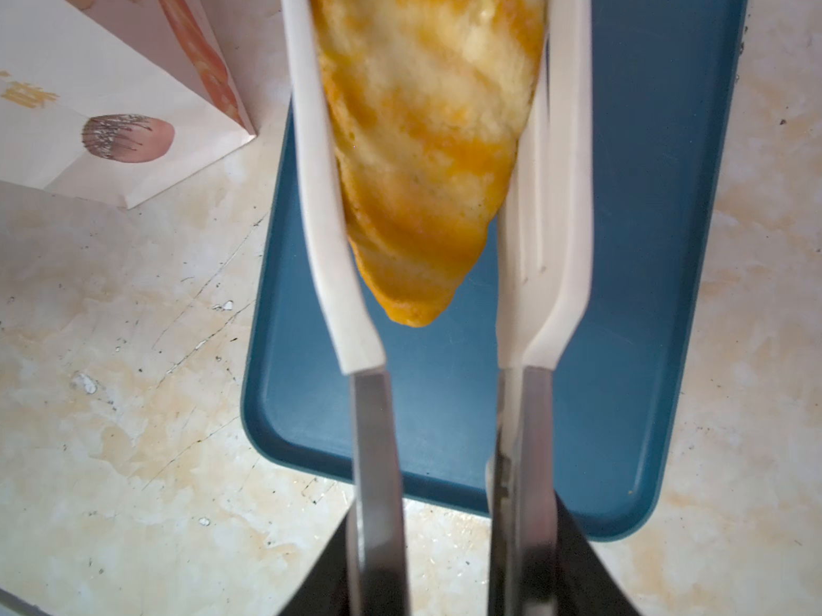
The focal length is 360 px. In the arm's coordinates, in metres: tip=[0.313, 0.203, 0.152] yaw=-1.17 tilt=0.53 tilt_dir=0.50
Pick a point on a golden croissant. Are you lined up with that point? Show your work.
Golden croissant: at (431, 60)
Where the gripper would land: (458, 395)
Gap right in the image: about -0.001 m
Gap up in the image: about 0.098 m
Image right, in the arm's axes = (cos(yaw), sin(yaw)) = (cos(-1.17), sin(-1.17)) = (0.390, -0.921)
Image up, in the arm's axes = (-sin(yaw), cos(yaw)) = (0.921, 0.390)
Move = gap right * image right + gap up * image up = -0.001 * (0.390, -0.921) + 0.098 * (0.921, 0.390) = (0.090, 0.039) m
New position = tip + move = (0.313, 0.203) + (0.090, 0.039) = (0.403, 0.242) m
Length of the move = sqrt(0.090^2 + 0.039^2) = 0.098 m
Lined up (within 0.02 m)? 0.098 >= 0.02, so no
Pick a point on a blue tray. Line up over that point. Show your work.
Blue tray: at (666, 36)
Where the gripper would land: (458, 395)
Gap right in the image: about 0.131 m
Gap up in the image: about 0.210 m
Image right, in the arm's axes = (cos(yaw), sin(yaw)) = (cos(-1.17), sin(-1.17)) = (0.390, -0.921)
Image up, in the arm's axes = (-sin(yaw), cos(yaw)) = (0.921, 0.390)
Move = gap right * image right + gap up * image up = 0.131 * (0.390, -0.921) + 0.210 * (0.921, 0.390) = (0.244, -0.039) m
New position = tip + move = (0.313, 0.203) + (0.244, -0.039) = (0.557, 0.164) m
Length of the move = sqrt(0.244^2 + (-0.039)^2) = 0.247 m
Already lined up (within 0.02 m)? 0.247 >= 0.02, so no
